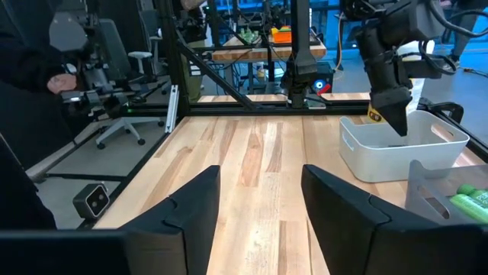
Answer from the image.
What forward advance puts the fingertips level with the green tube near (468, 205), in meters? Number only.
0.210

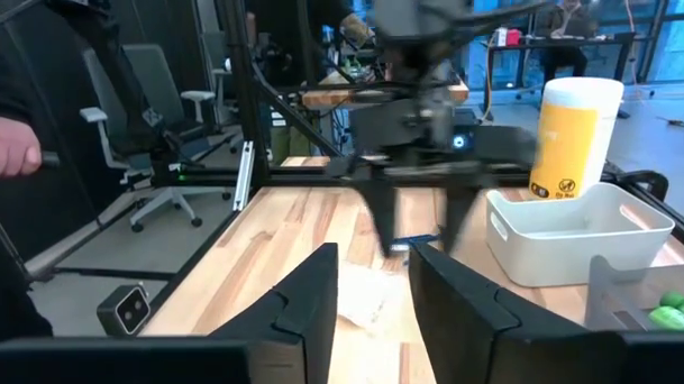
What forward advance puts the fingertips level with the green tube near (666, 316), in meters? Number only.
0.216

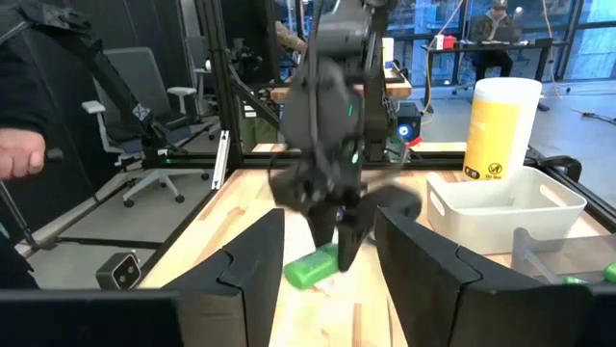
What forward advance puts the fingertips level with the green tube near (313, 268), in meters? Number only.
0.197

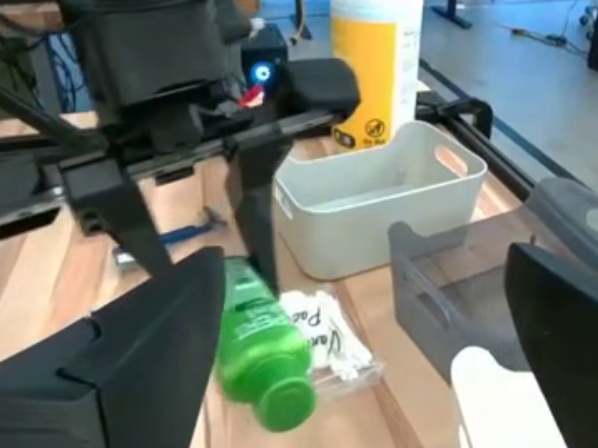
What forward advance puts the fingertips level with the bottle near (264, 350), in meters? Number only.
0.069

